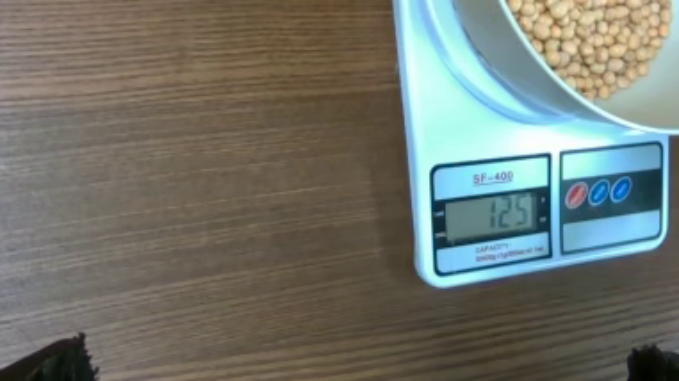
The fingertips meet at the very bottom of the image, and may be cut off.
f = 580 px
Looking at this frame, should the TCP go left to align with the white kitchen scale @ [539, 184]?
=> no
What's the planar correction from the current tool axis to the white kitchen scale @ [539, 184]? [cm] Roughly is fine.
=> right 8 cm, then down 6 cm
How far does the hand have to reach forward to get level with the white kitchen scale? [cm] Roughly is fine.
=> 19 cm
